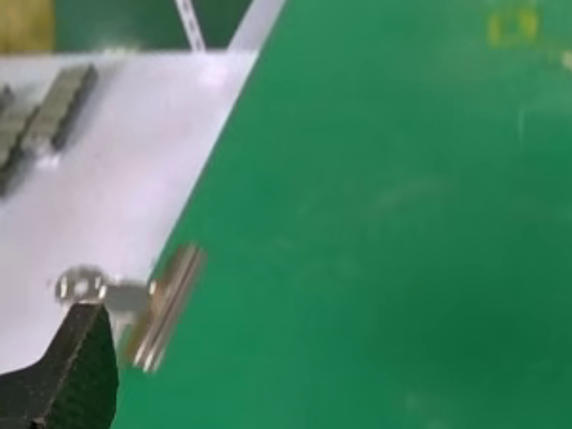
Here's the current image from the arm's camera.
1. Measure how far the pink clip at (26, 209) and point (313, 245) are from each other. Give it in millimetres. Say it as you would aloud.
No pink clip in this image
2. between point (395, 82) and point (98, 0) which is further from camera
Point (98, 0)
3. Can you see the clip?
Yes
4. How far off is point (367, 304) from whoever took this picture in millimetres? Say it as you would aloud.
Three hundred seventy-six millimetres
